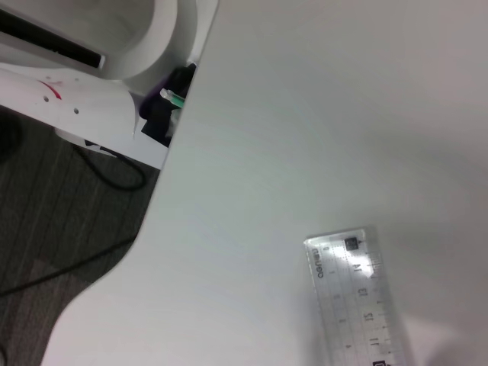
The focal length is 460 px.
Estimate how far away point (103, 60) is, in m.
0.616
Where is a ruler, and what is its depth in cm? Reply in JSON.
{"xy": [358, 297], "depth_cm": 19.5}
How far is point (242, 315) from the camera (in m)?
0.207
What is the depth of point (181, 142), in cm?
20.9
